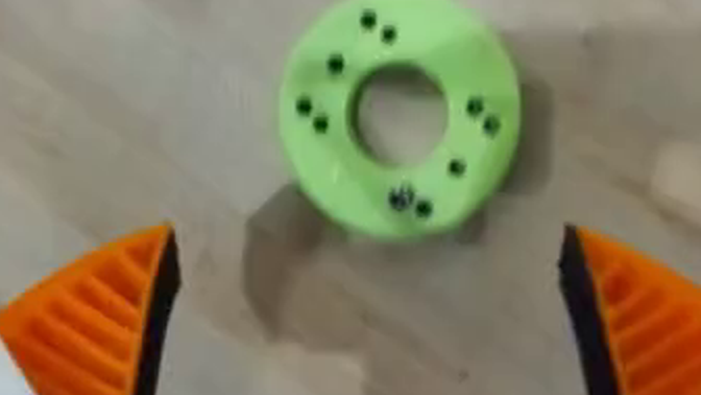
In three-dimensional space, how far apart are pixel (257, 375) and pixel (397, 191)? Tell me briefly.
About 10.1 centimeters apart.

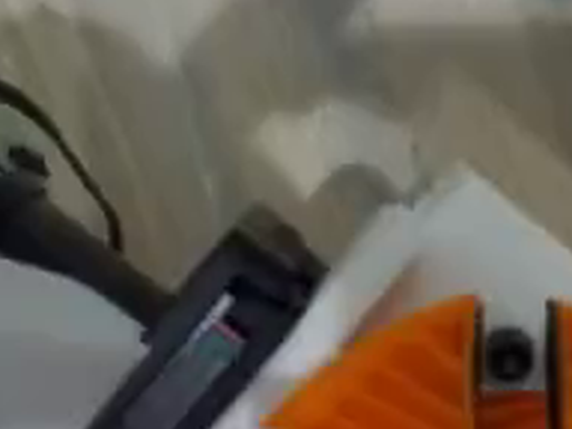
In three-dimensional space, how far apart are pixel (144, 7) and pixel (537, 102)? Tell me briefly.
About 13.3 centimeters apart.

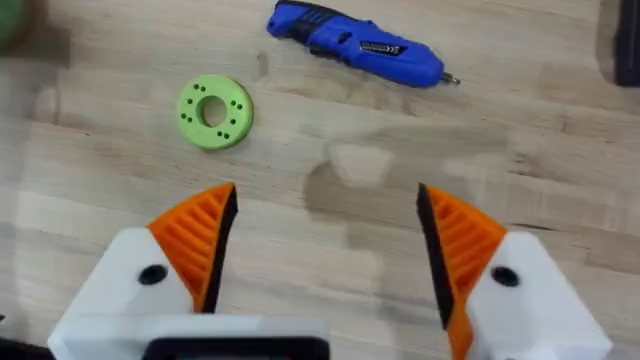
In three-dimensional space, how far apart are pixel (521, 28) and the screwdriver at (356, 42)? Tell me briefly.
About 20.1 centimeters apart.

